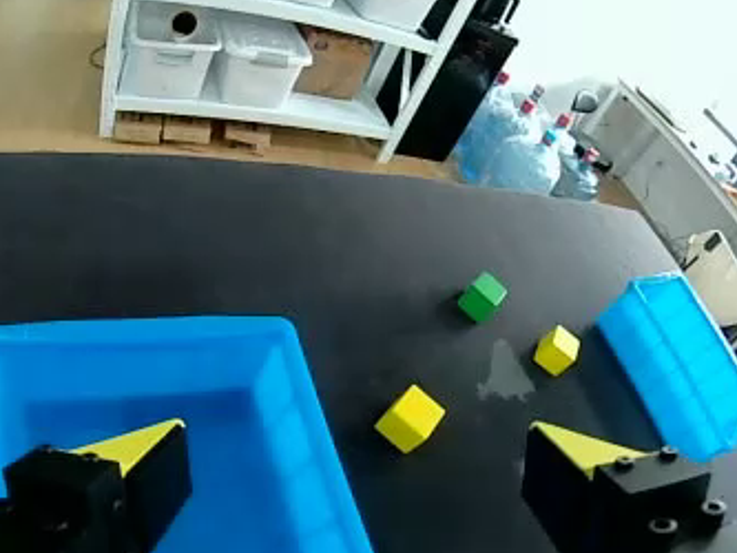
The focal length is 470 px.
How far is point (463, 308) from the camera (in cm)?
41.9
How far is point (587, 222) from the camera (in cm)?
67.8
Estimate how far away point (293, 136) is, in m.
1.76
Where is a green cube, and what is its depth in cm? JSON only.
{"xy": [483, 295], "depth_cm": 40.4}
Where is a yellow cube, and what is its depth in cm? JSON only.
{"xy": [414, 414], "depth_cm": 29.4}
